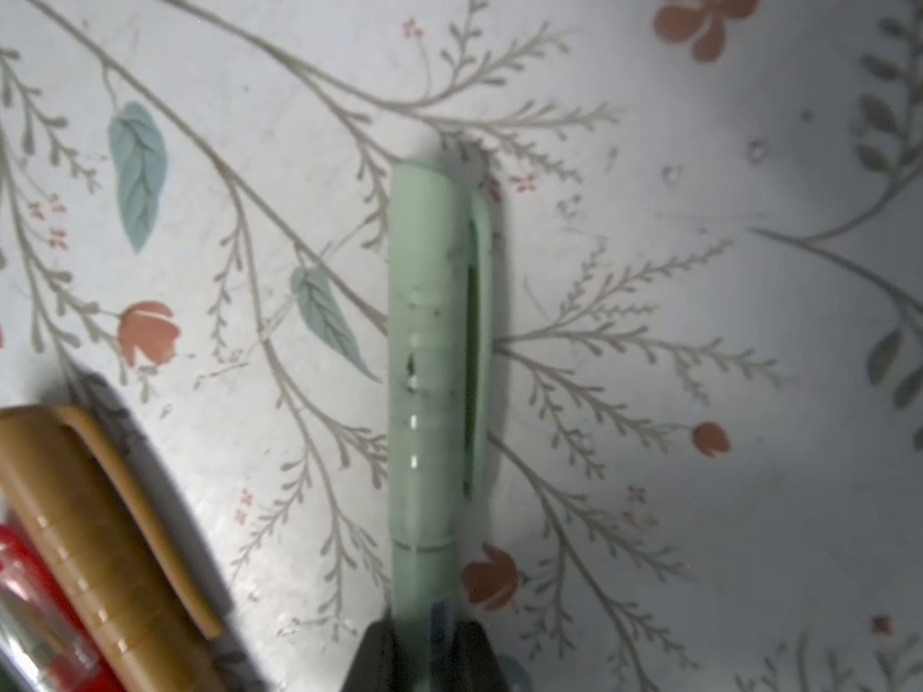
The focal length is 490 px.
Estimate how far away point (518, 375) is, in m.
0.089
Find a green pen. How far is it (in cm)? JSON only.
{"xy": [460, 224], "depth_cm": 8.0}
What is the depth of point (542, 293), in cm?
8.7
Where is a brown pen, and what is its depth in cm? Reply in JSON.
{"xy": [71, 488], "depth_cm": 8.3}
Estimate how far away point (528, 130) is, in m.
0.084
